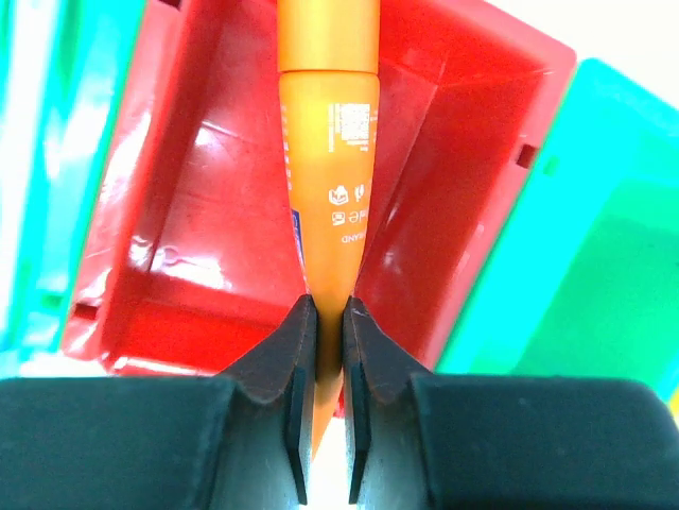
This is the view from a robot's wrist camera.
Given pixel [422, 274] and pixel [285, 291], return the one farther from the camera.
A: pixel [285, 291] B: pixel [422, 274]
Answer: A
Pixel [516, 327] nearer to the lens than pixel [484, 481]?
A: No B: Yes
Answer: A
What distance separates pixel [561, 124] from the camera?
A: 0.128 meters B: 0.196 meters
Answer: A
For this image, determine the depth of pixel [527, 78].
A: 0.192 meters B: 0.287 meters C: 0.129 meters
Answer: C
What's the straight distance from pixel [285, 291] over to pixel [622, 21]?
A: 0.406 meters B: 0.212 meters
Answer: B
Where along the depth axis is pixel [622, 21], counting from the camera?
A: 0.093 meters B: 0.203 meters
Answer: B
